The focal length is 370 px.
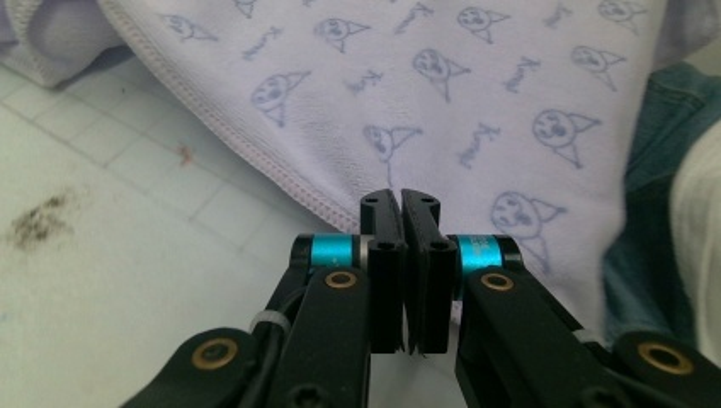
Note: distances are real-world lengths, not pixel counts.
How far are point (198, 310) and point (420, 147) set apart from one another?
0.338 ft

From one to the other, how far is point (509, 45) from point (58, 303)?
21.7 cm

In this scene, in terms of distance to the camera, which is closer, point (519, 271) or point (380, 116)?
point (519, 271)

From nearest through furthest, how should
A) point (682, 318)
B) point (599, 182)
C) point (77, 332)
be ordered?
1. point (77, 332)
2. point (599, 182)
3. point (682, 318)

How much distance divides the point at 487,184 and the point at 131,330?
0.418 ft

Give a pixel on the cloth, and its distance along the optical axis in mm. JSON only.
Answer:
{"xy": [441, 84], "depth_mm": 172}

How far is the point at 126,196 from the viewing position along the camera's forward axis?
140 mm

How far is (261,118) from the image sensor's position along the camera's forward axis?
0.469 feet

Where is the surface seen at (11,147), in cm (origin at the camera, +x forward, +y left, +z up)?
(15.1, 14.4, 2.4)

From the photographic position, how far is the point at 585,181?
139 millimetres

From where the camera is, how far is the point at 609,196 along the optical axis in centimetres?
13.6

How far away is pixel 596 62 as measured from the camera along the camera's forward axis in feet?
0.60

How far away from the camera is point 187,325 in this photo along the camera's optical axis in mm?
115

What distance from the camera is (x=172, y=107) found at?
163 mm

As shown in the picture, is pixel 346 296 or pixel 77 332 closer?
pixel 346 296

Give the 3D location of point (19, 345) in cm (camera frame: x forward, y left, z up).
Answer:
(11.1, 10.3, -4.3)

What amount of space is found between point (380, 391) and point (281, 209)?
0.07 metres

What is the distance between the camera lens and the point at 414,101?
0.17 metres
